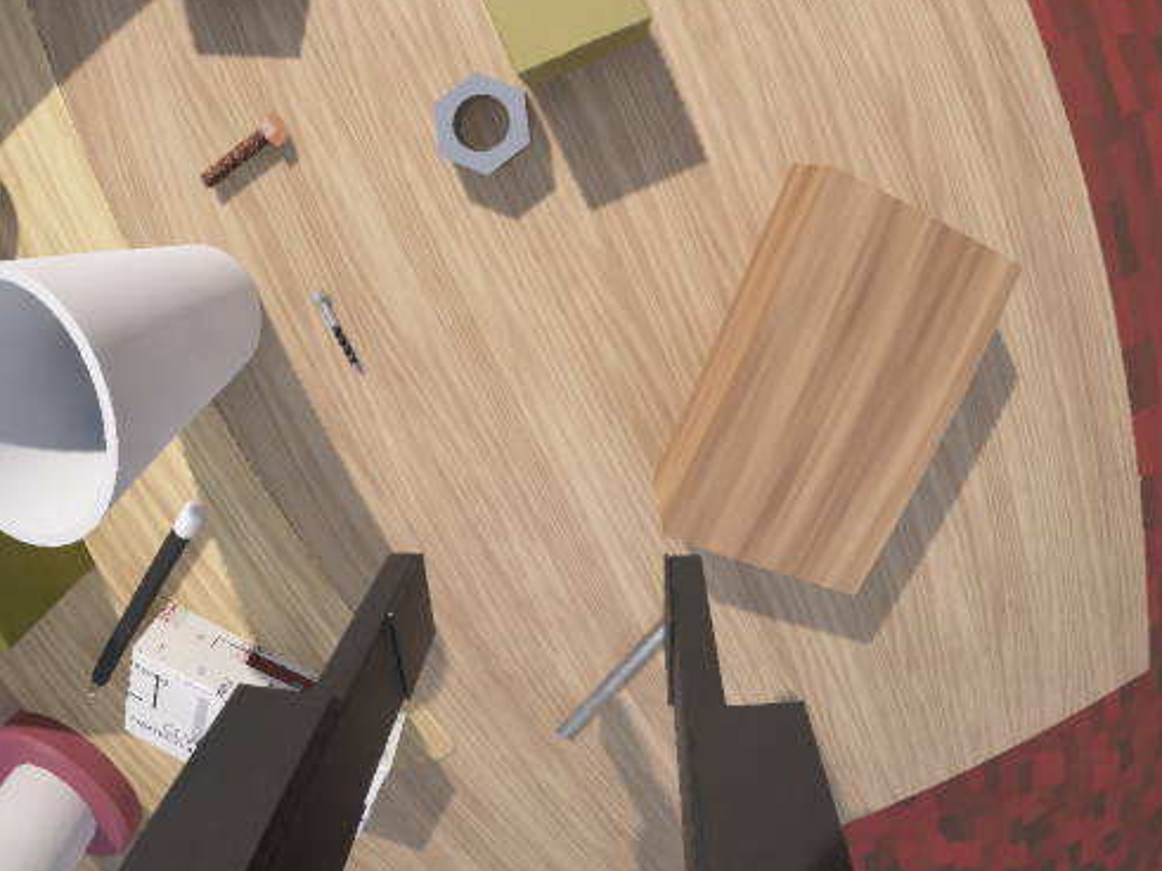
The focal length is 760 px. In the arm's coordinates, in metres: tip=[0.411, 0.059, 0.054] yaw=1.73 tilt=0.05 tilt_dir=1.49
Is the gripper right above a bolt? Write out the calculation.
Bolt: at (332, 323)
Where the gripper would land: (560, 444)
Offset right in the picture ≈ -0.069 m
Offset up in the picture ≈ 0.043 m
Picture right, in the arm's axes = (cos(yaw), sin(yaw)) = (cos(1.73), sin(1.73)) = (-0.159, 0.987)
Picture up, in the arm's axes = (-sin(yaw), cos(yaw)) = (-0.987, -0.159)
Move = offset right * picture right + offset up * picture up = -0.069 * (-0.159, 0.987) + 0.043 * (-0.987, -0.159) = (-0.031, -0.075) m
Target = tip + move = (0.411, 0.059) + (-0.031, -0.075) = (0.380, -0.016) m
Length of the move = sqrt((-0.031)^2 + (-0.075)^2) = 0.081 m
Lined up (within 0.02 m)? 0.081 >= 0.02, so no
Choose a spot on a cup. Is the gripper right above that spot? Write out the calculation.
Cup: at (41, 391)
Where the gripper would land: (560, 444)
Offset right in the picture ≈ -0.142 m
Offset up in the picture ≈ 0.040 m
Picture right, in the arm's axes = (cos(yaw), sin(yaw)) = (cos(1.73), sin(1.73)) = (-0.159, 0.987)
Picture up, in the arm's axes = (-sin(yaw), cos(yaw)) = (-0.987, -0.159)
Move = offset right * picture right + offset up * picture up = -0.142 * (-0.159, 0.987) + 0.040 * (-0.987, -0.159) = (-0.017, -0.147) m
Target = tip + move = (0.411, 0.059) + (-0.017, -0.147) = (0.394, -0.088) m
Length of the move = sqrt((-0.017)^2 + (-0.147)^2) = 0.148 m
Lined up (within 0.02 m)? 0.148 >= 0.02, so no
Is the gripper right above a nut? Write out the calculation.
Nut: at (455, 112)
Where the gripper would land: (560, 444)
Offset right in the picture ≈ -0.025 m
Offset up in the picture ≈ 0.103 m
Picture right, in the arm's axes = (cos(yaw), sin(yaw)) = (cos(1.73), sin(1.73)) = (-0.159, 0.987)
Picture up, in the arm's axes = (-sin(yaw), cos(yaw)) = (-0.987, -0.159)
Move = offset right * picture right + offset up * picture up = -0.025 * (-0.159, 0.987) + 0.103 * (-0.987, -0.159) = (-0.098, -0.041) m
Target = tip + move = (0.411, 0.059) + (-0.098, -0.041) = (0.313, 0.018) m
Length of the move = sqrt((-0.098)^2 + (-0.041)^2) = 0.106 m
Lined up (within 0.02 m)? 0.106 >= 0.02, so no
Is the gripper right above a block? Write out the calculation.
Block: at (829, 379)
Where the gripper would land: (560, 444)
Offset right in the picture ≈ 0.075 m
Offset up in the picture ≈ 0.032 m
Picture right, in the arm's axes = (cos(yaw), sin(yaw)) = (cos(1.73), sin(1.73)) = (-0.159, 0.987)
Picture up, in the arm's axes = (-sin(yaw), cos(yaw)) = (-0.987, -0.159)
Move = offset right * picture right + offset up * picture up = 0.075 * (-0.159, 0.987) + 0.032 * (-0.987, -0.159) = (-0.044, 0.069) m
Target = tip + move = (0.411, 0.059) + (-0.044, 0.069) = (0.367, 0.128) m
Length of the move = sqrt((-0.044)^2 + 0.069^2) = 0.082 m
Lined up (within 0.02 m)? 0.082 >= 0.02, so no
